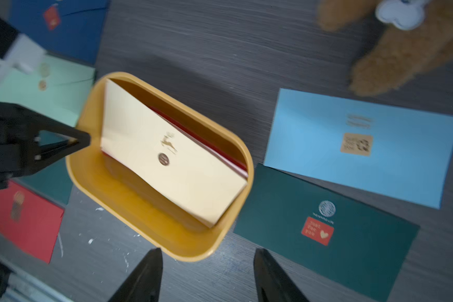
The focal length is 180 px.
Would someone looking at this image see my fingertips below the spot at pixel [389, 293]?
No

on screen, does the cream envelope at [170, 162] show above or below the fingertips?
Above

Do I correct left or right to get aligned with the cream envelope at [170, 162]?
Left

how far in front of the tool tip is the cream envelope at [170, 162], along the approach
5.9 inches

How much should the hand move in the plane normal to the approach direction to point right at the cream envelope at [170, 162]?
Left by 2.4 inches, down by 1.0 inches

